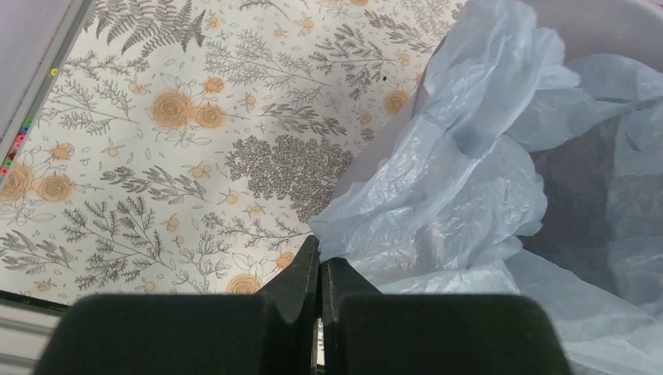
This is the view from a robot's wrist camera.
which is deeper the surface at <80, 271> or the surface at <642, 199>
Answer:
surface at <80, 271>
Is the gap between the camera and the surface at <474, 310> smaller than 0.02 m? Yes or no?
Answer:
no
If you measured from the camera, would the surface at <138, 254> or the surface at <384, 26> be closer?
Answer:
surface at <138, 254>
How far back from the lens is the surface at <246, 41> (metres)?
Answer:
0.433
Compute the depth of the surface at <48, 214> in camera coordinates. I need it in metres.
Answer:
0.349
Judging from the image, how far is the surface at <80, 271> from the surface at <246, 41> (metres)?
Answer:
0.314
